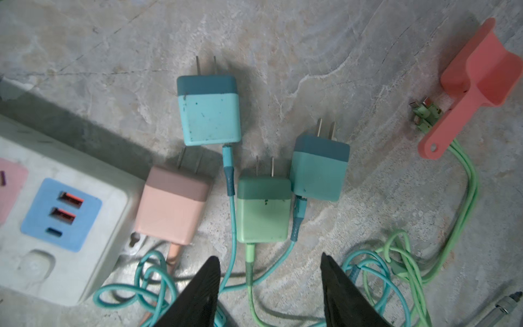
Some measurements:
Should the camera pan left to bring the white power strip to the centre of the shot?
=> yes
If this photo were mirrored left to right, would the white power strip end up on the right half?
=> yes
